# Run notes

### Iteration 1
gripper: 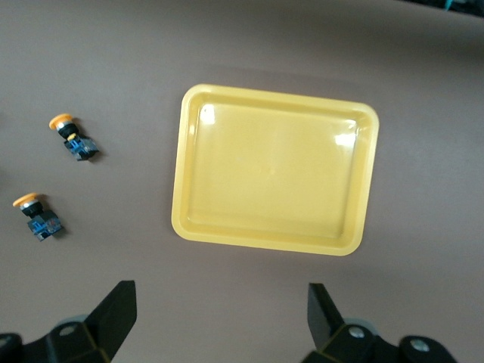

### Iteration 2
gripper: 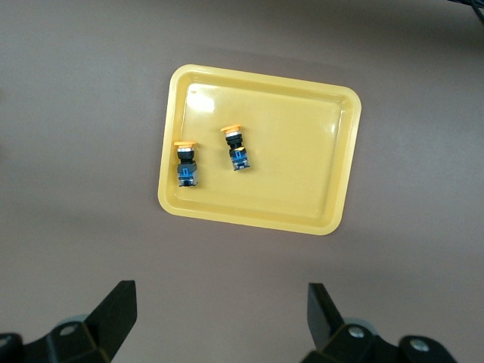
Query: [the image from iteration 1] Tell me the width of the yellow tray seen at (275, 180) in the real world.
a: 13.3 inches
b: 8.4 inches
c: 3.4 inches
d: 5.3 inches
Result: a
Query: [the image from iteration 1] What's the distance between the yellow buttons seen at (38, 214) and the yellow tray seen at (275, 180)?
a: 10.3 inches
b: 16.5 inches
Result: b
